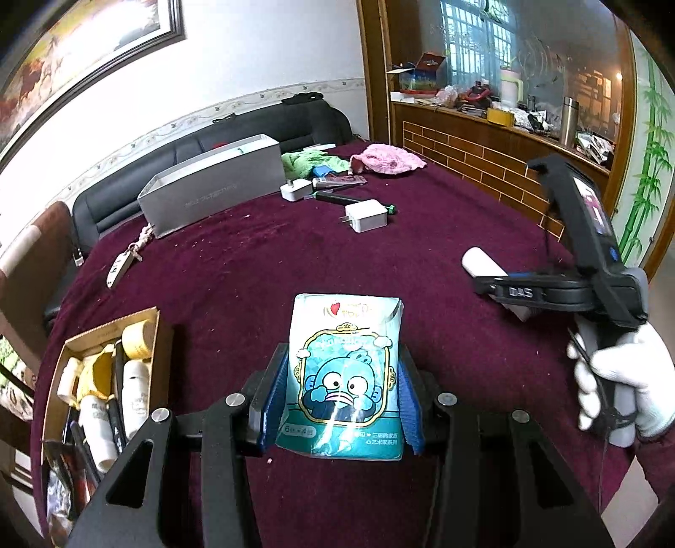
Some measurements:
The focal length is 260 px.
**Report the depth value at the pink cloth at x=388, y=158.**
46.9 centimetres

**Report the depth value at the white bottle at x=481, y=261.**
24.9 centimetres

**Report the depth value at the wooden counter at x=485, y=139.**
75.2 centimetres

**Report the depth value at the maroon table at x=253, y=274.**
30.7 centimetres

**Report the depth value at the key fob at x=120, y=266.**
34.0 centimetres

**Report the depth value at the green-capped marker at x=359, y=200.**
39.3 centimetres

